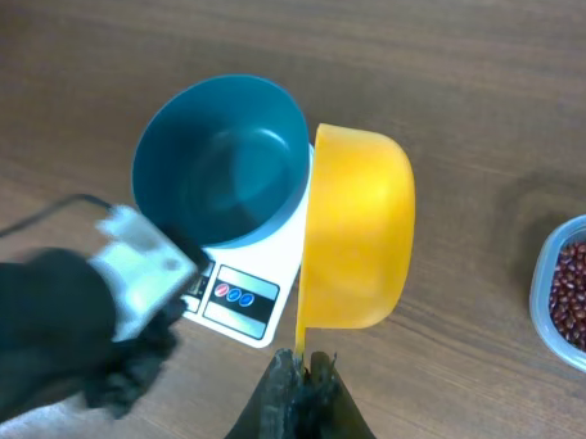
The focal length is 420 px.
Q: Measured from the camera, is the surface at (256, 173) farther than the surface at (544, 358)?
A: yes
Q: Is distance camera to the surface at (354, 217) smaller than 200 millimetres?
A: yes
Q: Camera-to-surface at (234, 295) range? Use a full sentence.
A: From the viewpoint of this photo, the surface at (234, 295) is 413 millimetres away.
Q: Let me know the depth of the surface at (359, 354). Use a full sentence.
A: The photo places the surface at (359, 354) at a depth of 384 millimetres.
Q: If I'm looking through this camera, how far away is the surface at (289, 393)? Use a full sentence.
A: The estimated depth of the surface at (289, 393) from the camera is 74 millimetres.
Q: Please give distance of the surface at (359, 354) from the surface at (433, 399). Use a full sentence.
A: The vector from the surface at (359, 354) to the surface at (433, 399) has a length of 74 millimetres.
